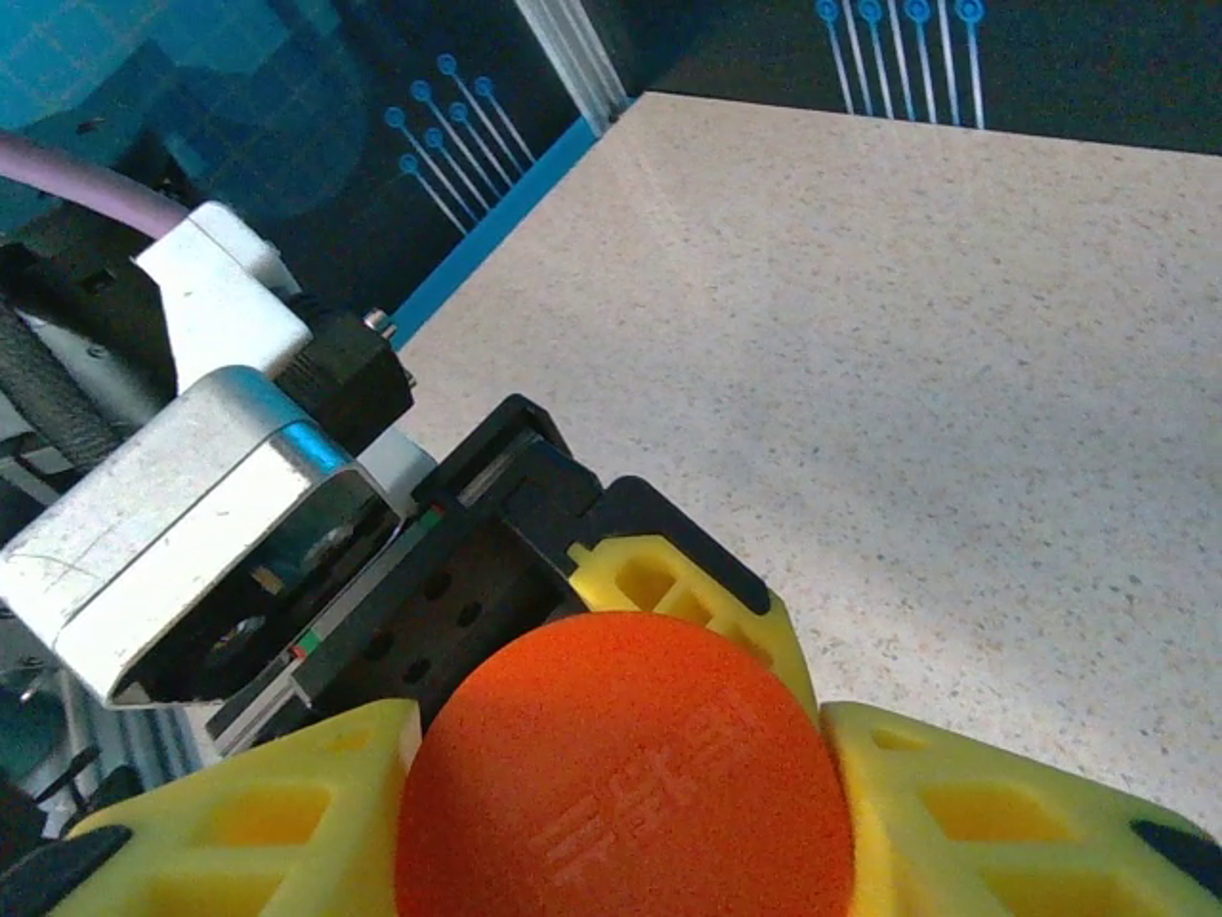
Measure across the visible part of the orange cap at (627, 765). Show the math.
Physical size ≈ 4.3 cm
Opposite edges: (413, 765), (833, 765)
Size in the image = 833 − 413 = 420 px
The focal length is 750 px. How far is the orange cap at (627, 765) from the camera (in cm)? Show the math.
Depth = focal length × physical size / size in the image = 750 × 4.3 / 420 = 7.7 cm
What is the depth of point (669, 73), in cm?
72.2
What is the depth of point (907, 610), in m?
0.368
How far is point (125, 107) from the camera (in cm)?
58.0
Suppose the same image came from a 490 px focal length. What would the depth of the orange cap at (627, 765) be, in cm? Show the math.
Depth = focal length × physical size / size in the image = 490 × 4.3 / 420 = 5.0 cm
